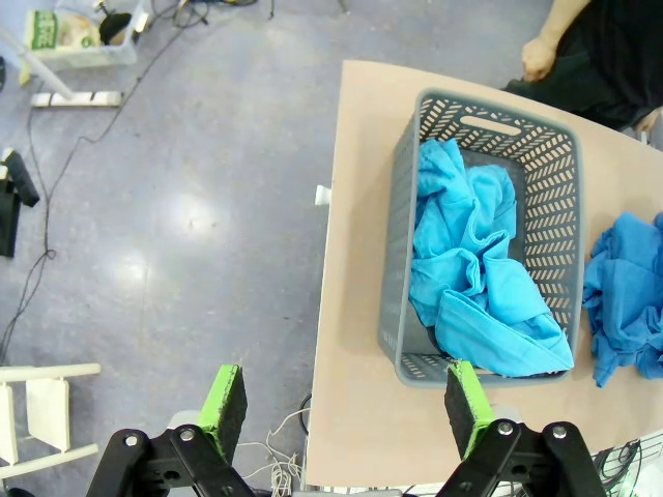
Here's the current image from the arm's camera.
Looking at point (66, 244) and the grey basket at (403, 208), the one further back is point (66, 244).
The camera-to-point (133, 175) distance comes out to 1.3 m.
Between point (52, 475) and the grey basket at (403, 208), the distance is 1.9 m.
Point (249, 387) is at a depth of 1.3 m.
